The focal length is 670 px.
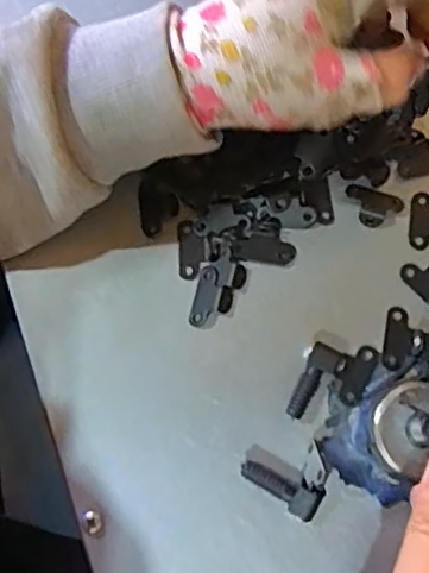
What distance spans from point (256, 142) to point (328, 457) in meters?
0.152

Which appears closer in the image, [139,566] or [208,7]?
[208,7]

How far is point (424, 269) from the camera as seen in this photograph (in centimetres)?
33.0

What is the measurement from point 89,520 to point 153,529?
1.14 inches

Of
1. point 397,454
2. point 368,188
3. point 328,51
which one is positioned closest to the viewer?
point 328,51

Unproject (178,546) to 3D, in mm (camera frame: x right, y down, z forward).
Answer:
(-16, 114, 318)

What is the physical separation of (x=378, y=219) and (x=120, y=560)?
0.643 feet

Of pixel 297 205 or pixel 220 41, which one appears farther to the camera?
pixel 297 205

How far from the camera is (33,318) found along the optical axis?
0.331 meters

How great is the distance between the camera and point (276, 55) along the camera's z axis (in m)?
0.247

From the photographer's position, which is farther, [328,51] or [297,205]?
[297,205]

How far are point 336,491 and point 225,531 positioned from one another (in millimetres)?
53

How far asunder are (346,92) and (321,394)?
14.1 centimetres

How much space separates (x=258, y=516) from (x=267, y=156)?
168 mm

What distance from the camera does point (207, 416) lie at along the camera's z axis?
325mm

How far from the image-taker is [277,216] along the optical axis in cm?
33.0

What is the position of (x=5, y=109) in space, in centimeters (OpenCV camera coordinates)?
(-8.6, -7.2, 26.5)

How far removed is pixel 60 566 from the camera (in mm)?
492

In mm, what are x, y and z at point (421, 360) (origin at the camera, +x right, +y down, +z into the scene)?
(97, 34, 324)

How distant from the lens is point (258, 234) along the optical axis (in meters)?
0.332

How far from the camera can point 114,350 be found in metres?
0.327

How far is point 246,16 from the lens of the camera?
0.248m

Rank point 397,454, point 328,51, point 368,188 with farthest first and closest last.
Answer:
point 368,188 > point 397,454 > point 328,51
